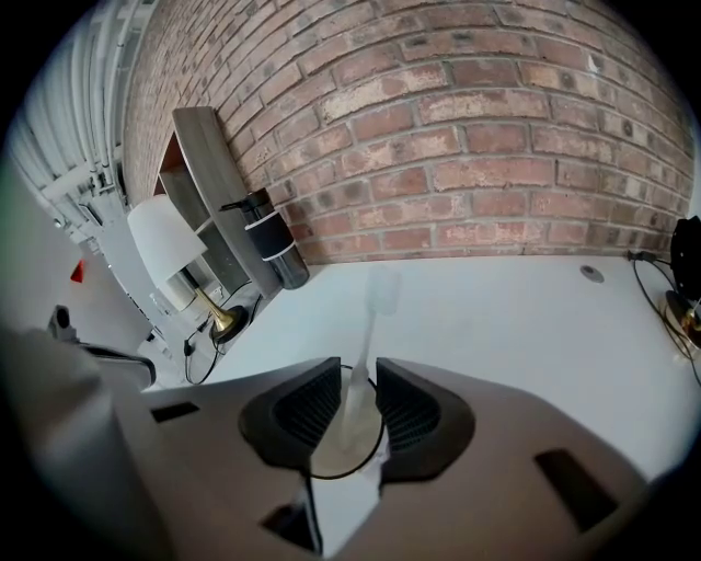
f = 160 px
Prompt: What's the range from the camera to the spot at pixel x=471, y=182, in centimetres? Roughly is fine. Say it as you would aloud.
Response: Twenty-three centimetres.

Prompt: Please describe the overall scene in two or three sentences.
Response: A gripper with dark, ridged fingers is positioned over a white tabletop set against a red brick wall. A dark bottle with a black band stands near the back left of the surface, beside a grey shelving unit. Farther to the left are a lamp with a white shade and a brass-coloured stem, some dark cables, and white pipes near the ceiling.

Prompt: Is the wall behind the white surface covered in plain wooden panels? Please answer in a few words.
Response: No, it is brick.

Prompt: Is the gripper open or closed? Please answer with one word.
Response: Open

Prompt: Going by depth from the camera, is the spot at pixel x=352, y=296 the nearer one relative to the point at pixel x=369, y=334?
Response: No.

